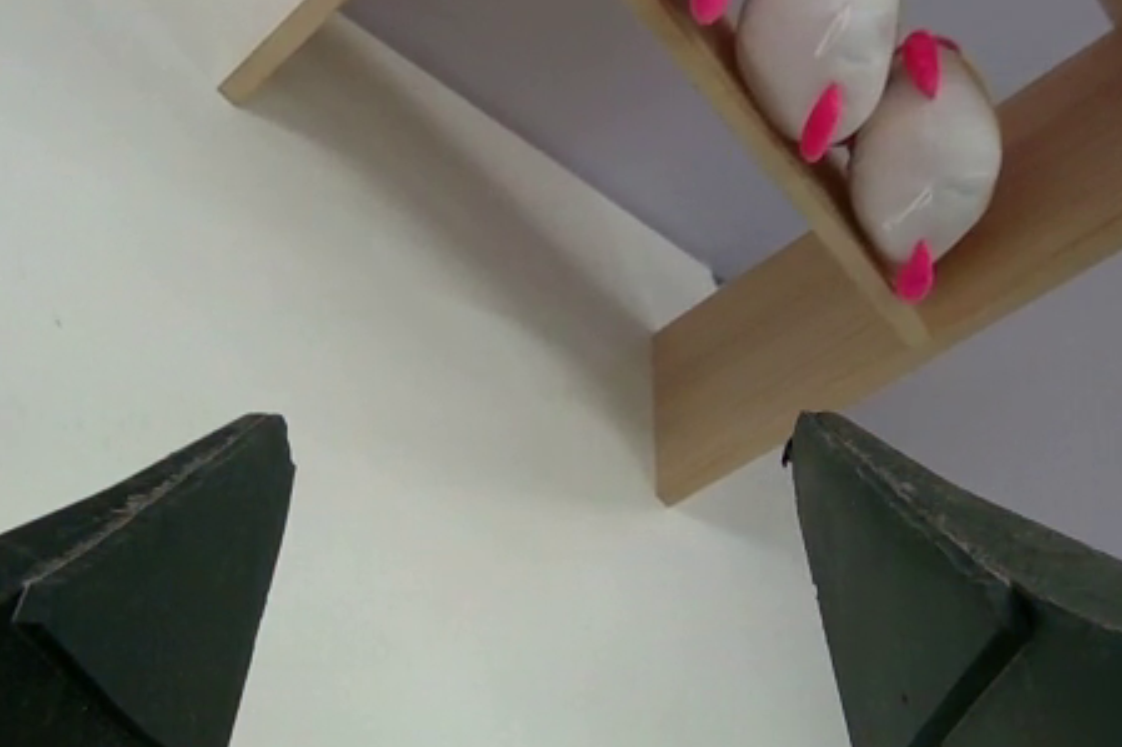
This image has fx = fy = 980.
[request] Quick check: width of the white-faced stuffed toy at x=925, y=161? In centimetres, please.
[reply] 8.3 centimetres
